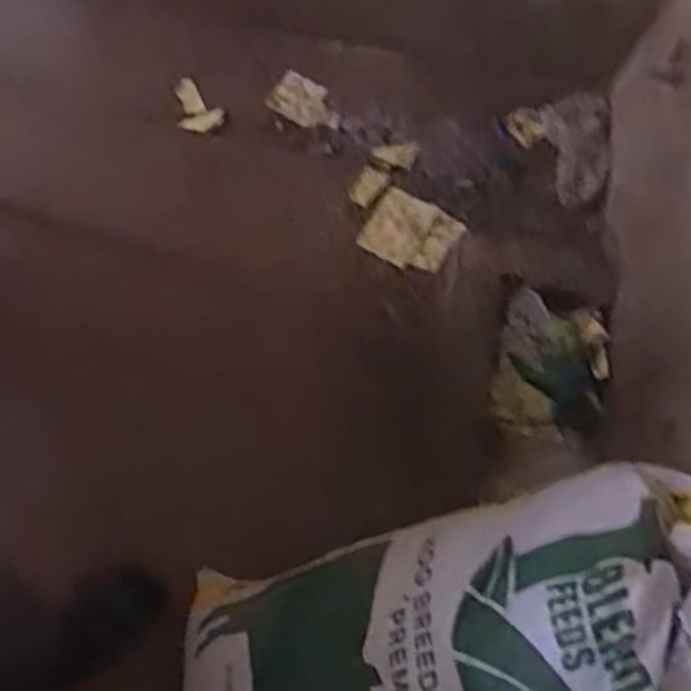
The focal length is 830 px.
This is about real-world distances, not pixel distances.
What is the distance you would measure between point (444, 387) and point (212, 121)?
2.446 ft

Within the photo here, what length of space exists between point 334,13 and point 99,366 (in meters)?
0.904

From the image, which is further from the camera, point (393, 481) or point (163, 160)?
point (163, 160)

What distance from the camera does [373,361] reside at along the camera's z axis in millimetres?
1620

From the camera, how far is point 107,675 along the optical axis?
4.753 ft

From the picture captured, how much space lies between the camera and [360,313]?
64.93 inches

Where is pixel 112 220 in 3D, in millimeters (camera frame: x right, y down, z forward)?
(-499, -268, 1729)

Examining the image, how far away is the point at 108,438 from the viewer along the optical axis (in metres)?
1.644

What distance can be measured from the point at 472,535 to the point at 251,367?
0.727 m

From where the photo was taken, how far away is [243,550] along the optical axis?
5.014 ft

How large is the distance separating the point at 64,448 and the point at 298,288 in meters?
0.581

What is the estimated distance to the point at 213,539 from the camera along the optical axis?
1550mm

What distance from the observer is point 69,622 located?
148.8cm

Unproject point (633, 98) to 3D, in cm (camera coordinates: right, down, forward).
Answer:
(55.6, -48.0, 167.4)

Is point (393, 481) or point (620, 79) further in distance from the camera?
point (620, 79)

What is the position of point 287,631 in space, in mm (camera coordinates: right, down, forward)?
(-81, 397, 1138)

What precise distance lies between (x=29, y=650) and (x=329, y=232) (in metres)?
0.980

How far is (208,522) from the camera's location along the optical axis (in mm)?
1566

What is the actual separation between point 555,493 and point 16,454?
3.541ft

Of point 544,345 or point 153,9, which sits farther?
point 153,9

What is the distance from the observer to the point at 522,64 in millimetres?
1736
